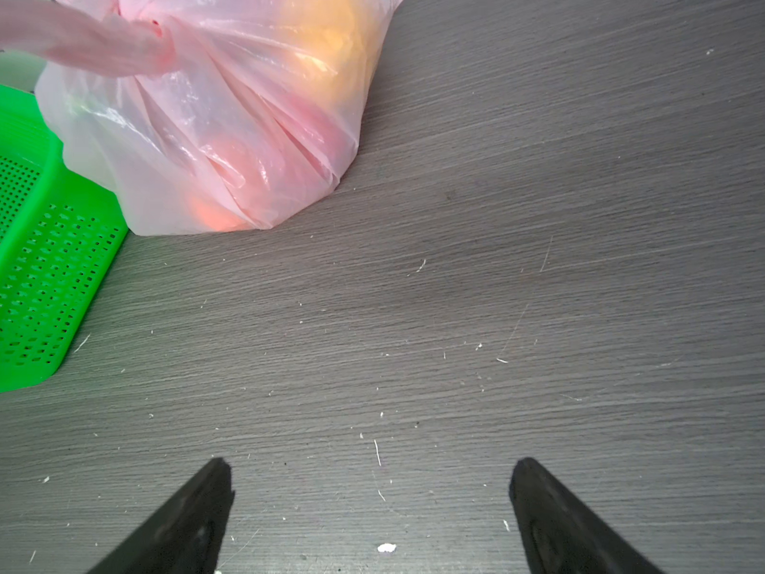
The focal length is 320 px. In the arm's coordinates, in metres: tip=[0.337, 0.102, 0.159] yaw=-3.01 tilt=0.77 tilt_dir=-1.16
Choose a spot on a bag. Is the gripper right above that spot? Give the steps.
Bag: pixel (201, 104)
Where the gripper would land: (434, 421)
Offset right in the picture ≈ -0.121 m
Offset up in the picture ≈ 0.175 m
Picture right, in the arm's axes = (cos(yaw), sin(yaw)) = (cos(-3.01), sin(-3.01)) = (-0.991, -0.131)
Picture up, in the arm's axes = (-sin(yaw), cos(yaw)) = (0.131, -0.991)
Move = offset right × picture right + offset up × picture up = -0.121 × (-0.991, -0.131) + 0.175 × (0.131, -0.991) = (0.143, -0.158) m
New position = tip + move = (0.337, 0.102) + (0.143, -0.158) = (0.480, -0.056) m
Distance to move = √(0.143² + (-0.158)²) = 0.213 m
Lined up (within 0.02 m)? 0.213 ≥ 0.02, so no
